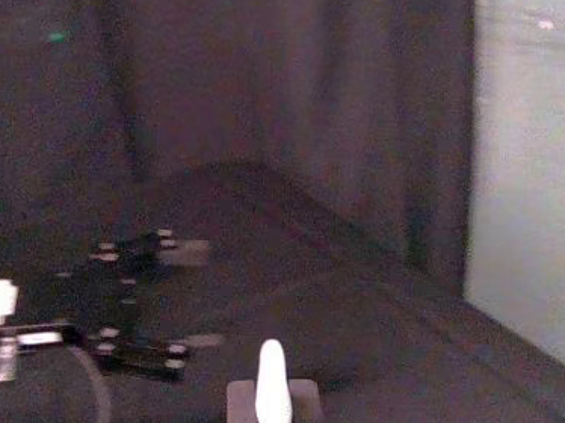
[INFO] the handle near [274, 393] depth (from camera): 14.7 cm
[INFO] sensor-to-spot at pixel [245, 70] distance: 83.0 cm
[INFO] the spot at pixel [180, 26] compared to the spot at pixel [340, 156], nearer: The spot at pixel [180, 26]
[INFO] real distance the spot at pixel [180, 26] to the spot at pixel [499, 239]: 55.7 cm
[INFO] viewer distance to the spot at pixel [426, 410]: 44.4 cm
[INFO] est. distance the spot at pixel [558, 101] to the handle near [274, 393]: 72.7 cm
